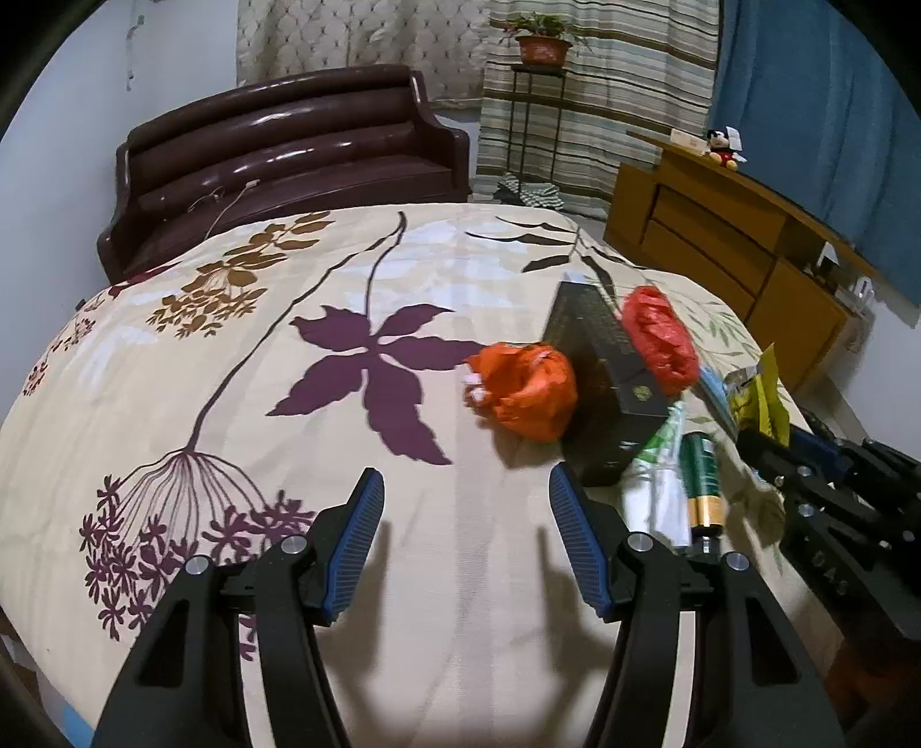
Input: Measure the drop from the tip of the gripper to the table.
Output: Around 2 cm.
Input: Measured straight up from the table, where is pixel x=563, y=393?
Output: Around 3 cm.
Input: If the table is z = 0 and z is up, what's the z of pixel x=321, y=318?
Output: Around 0 cm.
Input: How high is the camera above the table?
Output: Around 14 cm.
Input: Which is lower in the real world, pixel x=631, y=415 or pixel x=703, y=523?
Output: Pixel x=703, y=523.
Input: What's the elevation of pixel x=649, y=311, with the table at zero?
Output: Around 4 cm.
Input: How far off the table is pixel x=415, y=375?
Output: Around 0 cm.
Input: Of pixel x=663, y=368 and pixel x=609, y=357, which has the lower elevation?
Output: Pixel x=663, y=368.
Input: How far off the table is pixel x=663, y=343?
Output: Around 3 cm.
